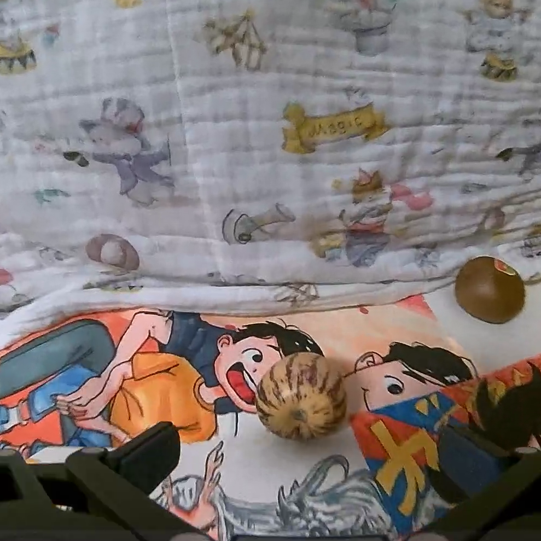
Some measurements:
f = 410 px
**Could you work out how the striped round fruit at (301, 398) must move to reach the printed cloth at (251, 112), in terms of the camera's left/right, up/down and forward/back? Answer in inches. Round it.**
1 inch left, 6 inches up, 1 inch back.

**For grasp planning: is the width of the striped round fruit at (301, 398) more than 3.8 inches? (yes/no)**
No.

